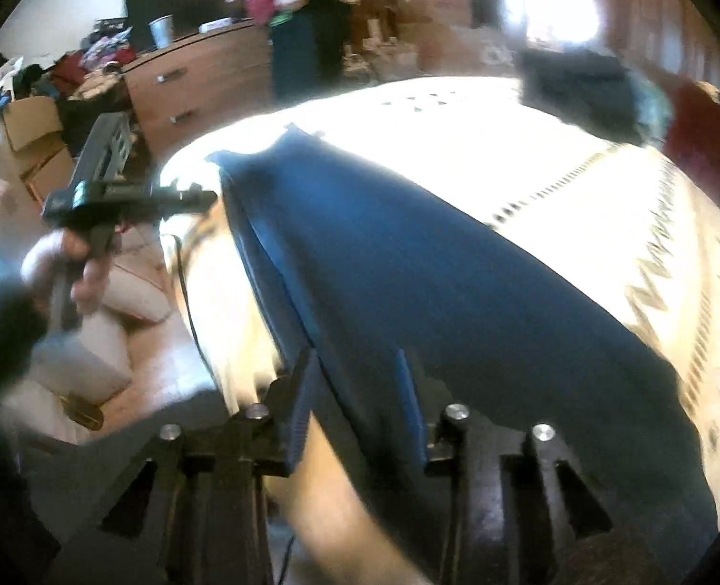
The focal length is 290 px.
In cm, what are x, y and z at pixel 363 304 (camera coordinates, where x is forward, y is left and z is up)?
(22.5, -0.3, -0.9)

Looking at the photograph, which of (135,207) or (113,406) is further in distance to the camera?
(113,406)

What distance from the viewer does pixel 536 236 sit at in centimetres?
29.3

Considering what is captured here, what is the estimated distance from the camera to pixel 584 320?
20.3 centimetres

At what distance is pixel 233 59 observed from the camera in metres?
0.81

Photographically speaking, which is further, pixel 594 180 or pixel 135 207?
pixel 594 180

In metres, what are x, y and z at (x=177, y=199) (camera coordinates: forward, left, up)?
(0.239, 0.179, 0.091)

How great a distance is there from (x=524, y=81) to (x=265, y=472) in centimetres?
99.6

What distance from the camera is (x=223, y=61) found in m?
0.79

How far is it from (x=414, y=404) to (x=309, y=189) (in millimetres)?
294

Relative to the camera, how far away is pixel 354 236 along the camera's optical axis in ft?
0.89

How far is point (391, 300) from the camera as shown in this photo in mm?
226

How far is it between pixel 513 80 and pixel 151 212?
122.2 cm

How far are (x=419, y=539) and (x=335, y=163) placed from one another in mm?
404

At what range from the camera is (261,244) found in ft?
0.88

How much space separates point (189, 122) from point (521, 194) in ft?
3.89

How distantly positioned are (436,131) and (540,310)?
409mm

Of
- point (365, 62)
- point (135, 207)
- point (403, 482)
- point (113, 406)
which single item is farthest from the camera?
point (365, 62)

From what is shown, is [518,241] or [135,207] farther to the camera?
[518,241]

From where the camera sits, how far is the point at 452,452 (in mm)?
69

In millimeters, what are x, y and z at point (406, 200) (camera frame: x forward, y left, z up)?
(307, -50, 100)

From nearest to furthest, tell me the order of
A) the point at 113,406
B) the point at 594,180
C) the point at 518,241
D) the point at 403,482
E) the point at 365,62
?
1. the point at 403,482
2. the point at 518,241
3. the point at 594,180
4. the point at 113,406
5. the point at 365,62

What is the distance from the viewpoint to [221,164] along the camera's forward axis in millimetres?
392
